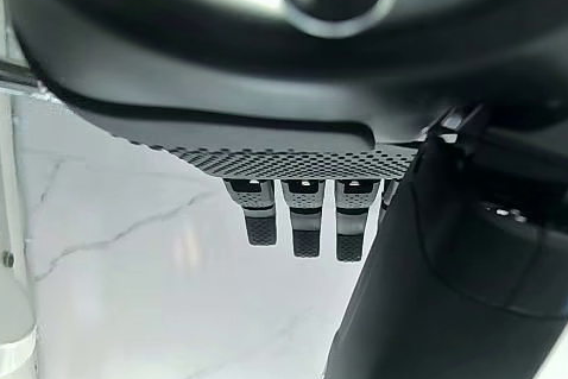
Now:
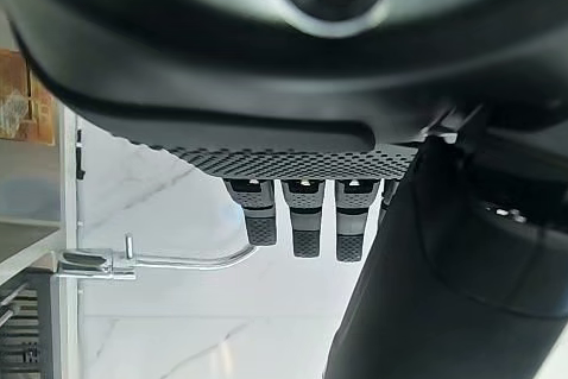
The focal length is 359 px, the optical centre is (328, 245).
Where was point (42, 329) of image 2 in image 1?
out of view
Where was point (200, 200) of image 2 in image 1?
hidden
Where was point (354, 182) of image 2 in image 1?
on the gripper
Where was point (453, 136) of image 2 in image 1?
on the gripper
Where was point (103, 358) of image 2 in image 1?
[50, 205]
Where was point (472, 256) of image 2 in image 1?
on the gripper
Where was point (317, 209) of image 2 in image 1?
on the gripper
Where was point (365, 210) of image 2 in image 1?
on the gripper
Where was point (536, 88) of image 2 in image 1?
on the gripper
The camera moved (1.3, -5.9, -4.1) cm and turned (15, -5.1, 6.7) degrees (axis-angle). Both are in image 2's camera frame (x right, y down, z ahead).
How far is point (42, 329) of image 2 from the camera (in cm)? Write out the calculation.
In image 1: out of view, so can't triangulate
Depth: about 45.8 cm
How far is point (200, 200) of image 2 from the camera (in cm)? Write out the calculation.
In image 1: hidden, so can't triangulate
Depth: about 63.0 cm
